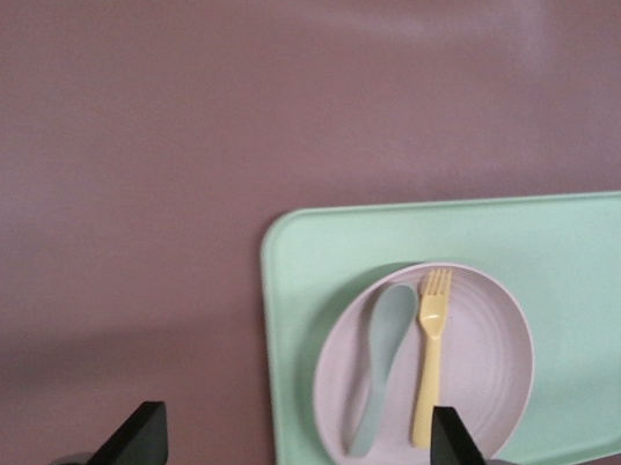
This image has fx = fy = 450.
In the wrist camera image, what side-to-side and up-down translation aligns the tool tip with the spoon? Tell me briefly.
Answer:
Roughly 6.2 cm right and 0.9 cm up.
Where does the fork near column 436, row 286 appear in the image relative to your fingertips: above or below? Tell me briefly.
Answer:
The fork near column 436, row 286 appears above the fingertips in the image.
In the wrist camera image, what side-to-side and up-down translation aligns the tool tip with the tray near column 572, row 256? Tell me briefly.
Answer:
Roughly 23.4 cm right and 4.6 cm up.
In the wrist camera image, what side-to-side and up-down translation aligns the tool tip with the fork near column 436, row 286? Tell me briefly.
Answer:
Roughly 9.5 cm right and 2.6 cm up.
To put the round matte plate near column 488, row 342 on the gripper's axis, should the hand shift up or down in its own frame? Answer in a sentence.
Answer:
It's down.
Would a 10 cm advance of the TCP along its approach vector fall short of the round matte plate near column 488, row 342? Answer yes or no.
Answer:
Yes.
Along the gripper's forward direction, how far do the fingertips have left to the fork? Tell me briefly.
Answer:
19.4 cm or so.
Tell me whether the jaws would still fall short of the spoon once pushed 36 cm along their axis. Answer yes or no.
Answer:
No.
